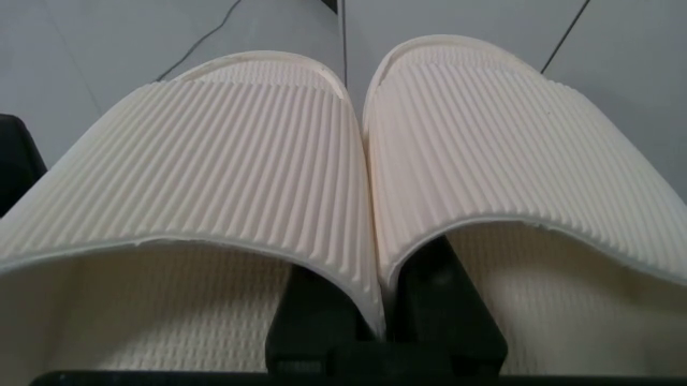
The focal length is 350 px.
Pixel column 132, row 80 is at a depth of 93.0 centimetres.
